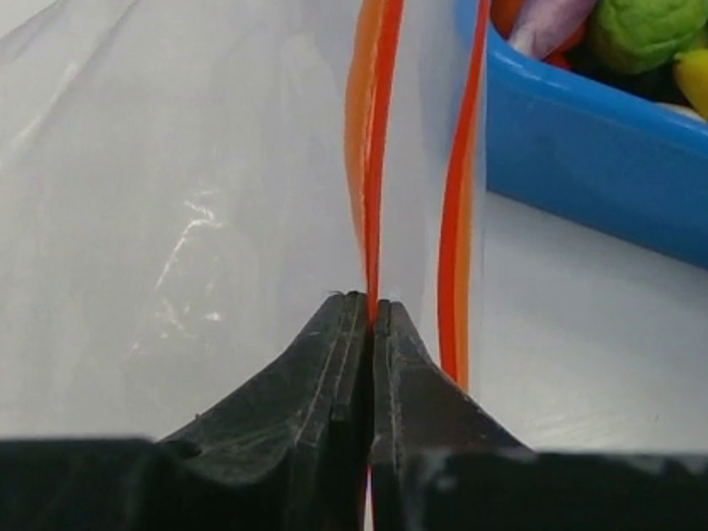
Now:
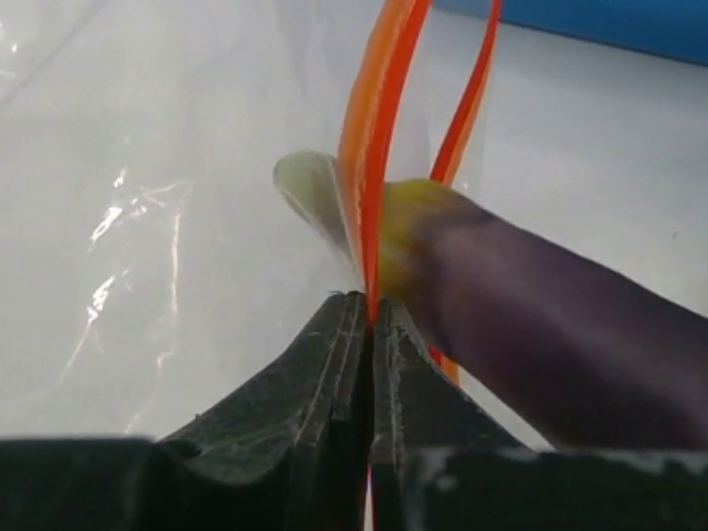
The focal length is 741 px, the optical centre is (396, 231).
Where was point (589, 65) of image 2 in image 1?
[591, 250]
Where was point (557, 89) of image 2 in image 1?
[562, 269]
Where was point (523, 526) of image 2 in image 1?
on the gripper
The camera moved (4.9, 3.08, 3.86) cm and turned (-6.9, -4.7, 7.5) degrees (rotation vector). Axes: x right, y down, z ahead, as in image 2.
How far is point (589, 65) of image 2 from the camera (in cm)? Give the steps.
Match in image 1: (591, 250)
Lens distortion: small
Without the rotation = (591, 250) rotated by (6.9, 4.7, -7.5) degrees = (654, 130)
Parallax in x = 654 - 589 = 65 px
Pixels from centre = 654 - 396 = 258 px
Depth = (focal length * move right - pixels from centre * move ahead) / parallax = (741 * 4.9 - 258 * 3.86) / 65 = (3630.9 - 995.88) / 65 = 2635.02 / 65 = 40.5 cm
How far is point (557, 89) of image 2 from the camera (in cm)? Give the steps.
Match in image 1: (562, 269)
Lens distortion: small
Without the rotation = (562, 269) rotated by (6.9, 4.7, -7.5) degrees = (625, 153)
Parallax in x = 625 - 557 = 68 px
Pixels from centre = 625 - 396 = 229 px
Depth = (focal length * move right - pixels from centre * move ahead) / parallax = (741 * 4.9 - 229 * 3.86) / 68 = (3630.9 - 883.94) / 68 = 2746.96 / 68 = 40.4 cm
